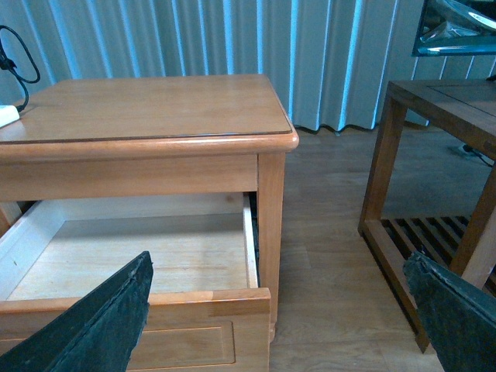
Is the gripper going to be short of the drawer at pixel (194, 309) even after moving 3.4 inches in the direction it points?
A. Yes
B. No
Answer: A
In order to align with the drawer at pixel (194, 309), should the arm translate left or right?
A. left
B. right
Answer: A
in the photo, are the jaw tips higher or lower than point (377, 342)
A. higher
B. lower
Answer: A
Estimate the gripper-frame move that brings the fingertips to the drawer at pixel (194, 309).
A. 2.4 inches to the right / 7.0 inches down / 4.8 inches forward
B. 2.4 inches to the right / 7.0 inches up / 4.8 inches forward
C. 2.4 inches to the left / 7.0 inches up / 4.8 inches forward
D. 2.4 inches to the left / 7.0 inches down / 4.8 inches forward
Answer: D
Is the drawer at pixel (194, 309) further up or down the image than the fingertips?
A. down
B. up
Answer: A
